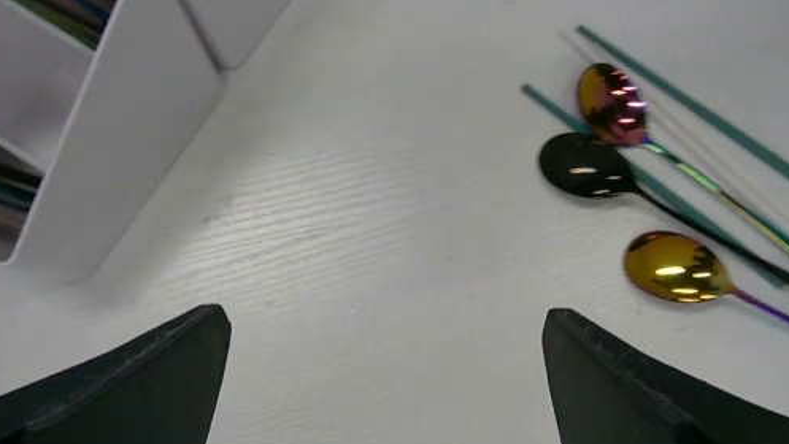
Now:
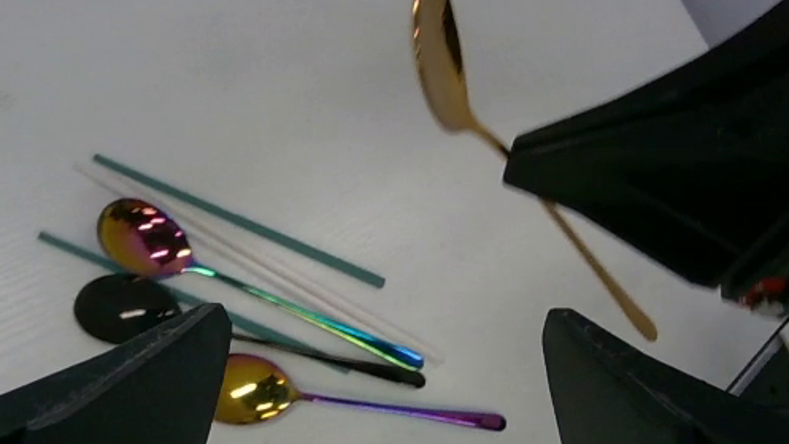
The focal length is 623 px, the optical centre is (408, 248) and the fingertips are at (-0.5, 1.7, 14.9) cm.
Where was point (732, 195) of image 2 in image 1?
out of view
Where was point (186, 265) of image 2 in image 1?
[641, 140]
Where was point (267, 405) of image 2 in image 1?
[689, 290]
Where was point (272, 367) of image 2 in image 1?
[707, 254]
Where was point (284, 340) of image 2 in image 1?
[722, 234]
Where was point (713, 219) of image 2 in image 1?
out of view
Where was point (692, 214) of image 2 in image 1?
out of view
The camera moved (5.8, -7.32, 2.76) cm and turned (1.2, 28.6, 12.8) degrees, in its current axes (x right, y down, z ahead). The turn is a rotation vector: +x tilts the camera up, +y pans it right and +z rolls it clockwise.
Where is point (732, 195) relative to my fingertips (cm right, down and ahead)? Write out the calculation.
In image 1: out of view, so can't triangulate
Depth ≈ 17.7 cm
Right of the camera = (x − centre x) × depth ÷ focal length = (732 − 408) × 17.7 ÷ 623 = 9.2 cm
Down from the camera = (y − centre y) × depth ÷ focal length = (195 − 248) × 17.7 ÷ 623 = -1.5 cm
Offset = (right, down, depth) − fingertips = (9.2, -1.5, 17.7) − (-0.5, 1.7, 14.9) = (9.7, -3.2, 2.8) cm
Would the fingertips close on that exact spot? no
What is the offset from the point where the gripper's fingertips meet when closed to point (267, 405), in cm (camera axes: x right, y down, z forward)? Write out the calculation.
In image 1: (689, 290)
Lens distortion: small
Without the rotation = (689, 290) rotated by (-1.2, -28.6, -12.8) degrees = (367, 274)
Shift in y = 274 − 405 = -131 px
Pixels from centre = 274 − 248 = 26 px
Depth = (focal length × move down − pixels from centre × move ahead) ÷ shift = (623 × (-7.32) − 26 × 2.76) ÷ (-131) = (-4560.36 − 71.76) ÷ (-131) = -4632.12 ÷ (-131) = 35.4 cm
Right of the camera = (x − centre x) × depth ÷ focal length = (267 − 408) × 35.4 ÷ 623 = -8.0 cm
Down from the camera = (y − centre y) × depth ÷ focal length = (405 − 248) × 35.4 ÷ 623 = 8.9 cm
Offset = (right, down, depth) − fingertips = (-8.0, 8.9, 35.4) − (-0.5, 1.7, 14.9) = (-7.5, 7.2, 20.5) cm
Would the fingertips close on that exact spot? no
